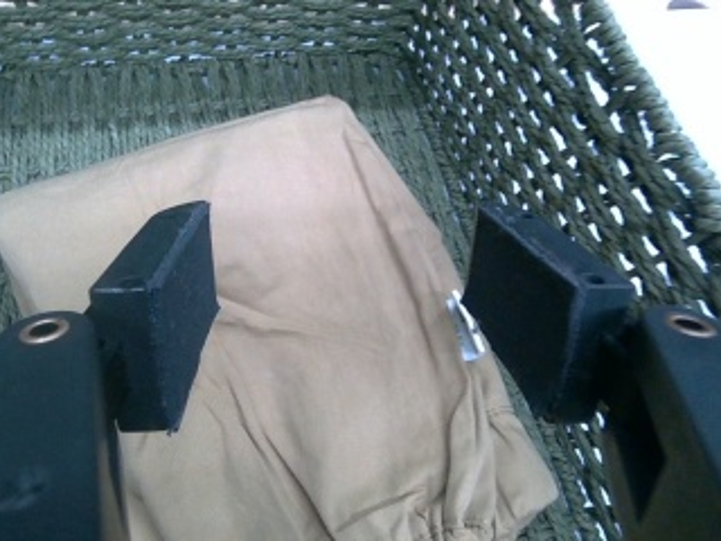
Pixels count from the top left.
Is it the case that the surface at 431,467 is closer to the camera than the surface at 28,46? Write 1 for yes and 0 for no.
1

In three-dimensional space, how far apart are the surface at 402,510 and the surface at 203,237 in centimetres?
about 11.2 centimetres

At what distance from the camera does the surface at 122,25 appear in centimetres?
about 22.2 centimetres

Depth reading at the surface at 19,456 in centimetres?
about 5.0 centimetres

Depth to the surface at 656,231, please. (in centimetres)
about 15.8 centimetres

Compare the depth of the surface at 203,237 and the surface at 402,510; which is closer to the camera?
the surface at 203,237

